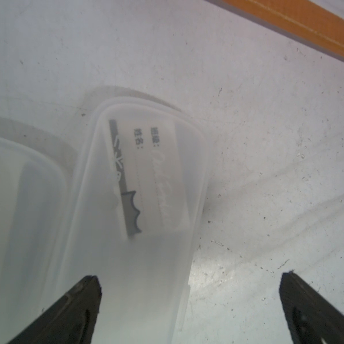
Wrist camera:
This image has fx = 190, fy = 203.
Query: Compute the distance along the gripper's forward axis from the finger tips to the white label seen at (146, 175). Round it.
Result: 2 in
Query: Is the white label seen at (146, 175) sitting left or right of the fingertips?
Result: left
